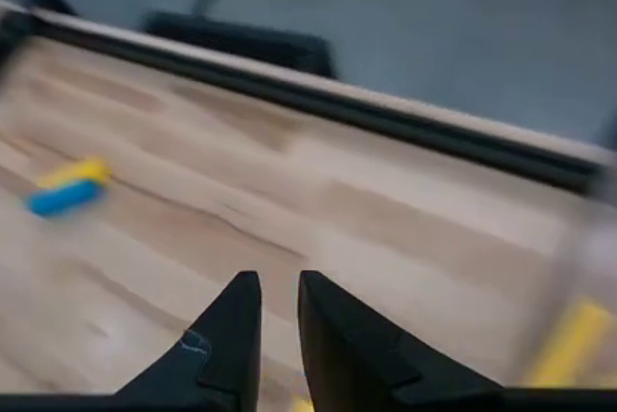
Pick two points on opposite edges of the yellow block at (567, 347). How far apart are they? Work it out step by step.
Real size ≈ 2.8 cm
Edge pixels: (551, 336), (586, 360)
Size in the image = sqrt((586 - 551)^2 + (360 - 336)^2) = 42 px
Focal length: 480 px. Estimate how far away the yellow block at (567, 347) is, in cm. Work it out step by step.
Distance from the camera = focal length * real size / size in the image = 480 * 2.8 / 42 = 32.0 cm
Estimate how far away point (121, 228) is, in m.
0.492
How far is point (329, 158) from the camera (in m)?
0.438
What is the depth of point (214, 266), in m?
0.437
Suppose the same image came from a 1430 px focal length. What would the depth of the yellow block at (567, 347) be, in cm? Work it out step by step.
Distance from the camera = focal length * real size / size in the image = 1430 * 2.8 / 42 = 95.3 cm
